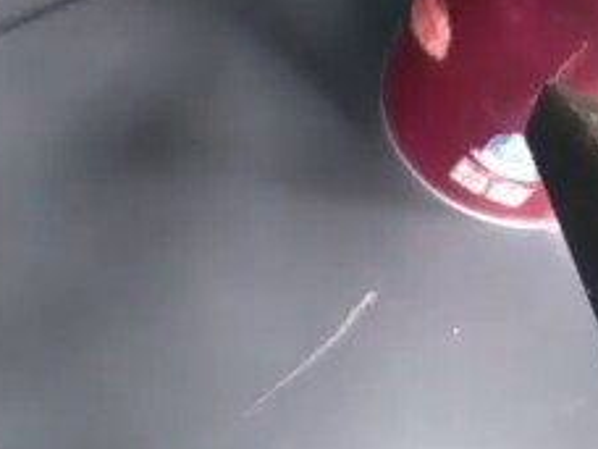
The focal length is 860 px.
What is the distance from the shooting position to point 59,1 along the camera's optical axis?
20.9 centimetres

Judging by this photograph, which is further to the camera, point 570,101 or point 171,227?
point 171,227

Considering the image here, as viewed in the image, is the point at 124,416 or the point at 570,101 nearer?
the point at 570,101

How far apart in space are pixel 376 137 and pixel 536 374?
6.1 cm

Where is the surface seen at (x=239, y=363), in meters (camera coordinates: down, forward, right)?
(0.030, 0.195, -0.013)

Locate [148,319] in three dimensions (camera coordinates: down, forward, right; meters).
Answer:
(0.021, 0.196, -0.034)

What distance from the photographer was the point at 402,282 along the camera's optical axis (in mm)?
203

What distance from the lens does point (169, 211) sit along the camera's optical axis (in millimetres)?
202

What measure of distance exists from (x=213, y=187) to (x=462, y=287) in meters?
0.059

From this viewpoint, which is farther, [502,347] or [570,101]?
[502,347]

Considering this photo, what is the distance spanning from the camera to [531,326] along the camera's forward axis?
0.204 meters

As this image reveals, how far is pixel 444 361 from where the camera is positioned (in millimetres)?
200

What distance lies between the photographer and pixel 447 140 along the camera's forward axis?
7.49 inches

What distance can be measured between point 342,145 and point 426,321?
4.4 centimetres

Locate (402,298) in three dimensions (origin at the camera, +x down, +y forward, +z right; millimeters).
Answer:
(16, 203, 22)

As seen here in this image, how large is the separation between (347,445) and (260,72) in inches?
3.43

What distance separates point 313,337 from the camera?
199 mm

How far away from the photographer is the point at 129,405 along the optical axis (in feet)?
0.626

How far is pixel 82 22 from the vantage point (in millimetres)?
211

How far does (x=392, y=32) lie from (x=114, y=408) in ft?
0.363

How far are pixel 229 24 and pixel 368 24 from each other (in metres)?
0.034
